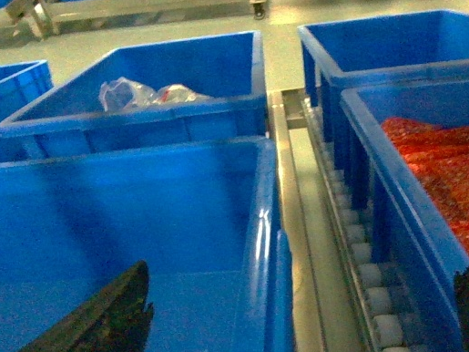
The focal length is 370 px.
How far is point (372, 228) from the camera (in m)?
0.37
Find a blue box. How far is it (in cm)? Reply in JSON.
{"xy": [66, 123], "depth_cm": 45.7}
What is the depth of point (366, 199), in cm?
44.1
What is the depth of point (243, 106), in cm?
45.6
